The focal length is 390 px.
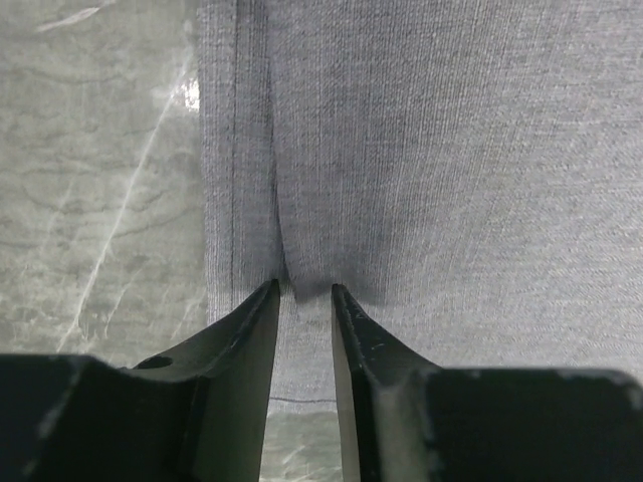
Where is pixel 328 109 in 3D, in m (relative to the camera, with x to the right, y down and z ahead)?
(0.002, -0.038, 0.112)

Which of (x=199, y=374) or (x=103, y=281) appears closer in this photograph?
(x=199, y=374)

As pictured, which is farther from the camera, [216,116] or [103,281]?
[103,281]

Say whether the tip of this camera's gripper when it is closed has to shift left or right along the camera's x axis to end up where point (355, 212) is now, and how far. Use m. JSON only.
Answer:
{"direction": "right", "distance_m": 0.018}

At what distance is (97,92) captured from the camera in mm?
106

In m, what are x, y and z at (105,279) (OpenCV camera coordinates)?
(-0.081, 0.014, 0.147)

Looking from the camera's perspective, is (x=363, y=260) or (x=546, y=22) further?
(x=363, y=260)

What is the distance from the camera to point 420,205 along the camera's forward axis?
0.436 feet

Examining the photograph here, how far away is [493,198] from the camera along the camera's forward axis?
0.133 metres

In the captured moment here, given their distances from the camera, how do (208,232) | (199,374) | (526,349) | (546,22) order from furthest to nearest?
(526,349), (208,232), (546,22), (199,374)

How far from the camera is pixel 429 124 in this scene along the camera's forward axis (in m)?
0.116

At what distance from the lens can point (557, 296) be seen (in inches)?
6.46

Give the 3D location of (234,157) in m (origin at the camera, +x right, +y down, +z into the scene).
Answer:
(-0.026, -0.026, 0.120)

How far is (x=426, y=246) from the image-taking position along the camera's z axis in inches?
5.67

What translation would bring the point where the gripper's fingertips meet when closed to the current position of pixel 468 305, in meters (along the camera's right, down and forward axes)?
(0.068, 0.008, 0.015)

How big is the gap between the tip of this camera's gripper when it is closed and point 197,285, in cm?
4.1

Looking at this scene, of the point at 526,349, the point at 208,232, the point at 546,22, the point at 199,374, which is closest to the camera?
the point at 199,374

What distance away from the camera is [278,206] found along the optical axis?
13.1 cm

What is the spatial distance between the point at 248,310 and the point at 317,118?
0.058 meters

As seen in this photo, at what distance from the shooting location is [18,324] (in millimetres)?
160

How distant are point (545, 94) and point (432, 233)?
0.178 feet

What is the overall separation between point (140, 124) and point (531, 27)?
0.358ft

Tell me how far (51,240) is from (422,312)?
0.470 ft

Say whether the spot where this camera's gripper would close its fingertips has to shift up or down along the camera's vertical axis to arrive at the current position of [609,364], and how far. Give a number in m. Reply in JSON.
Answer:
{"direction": "down", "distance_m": 0.043}

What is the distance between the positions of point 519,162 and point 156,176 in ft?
0.376

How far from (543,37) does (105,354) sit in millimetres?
200

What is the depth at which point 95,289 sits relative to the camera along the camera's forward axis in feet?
0.491
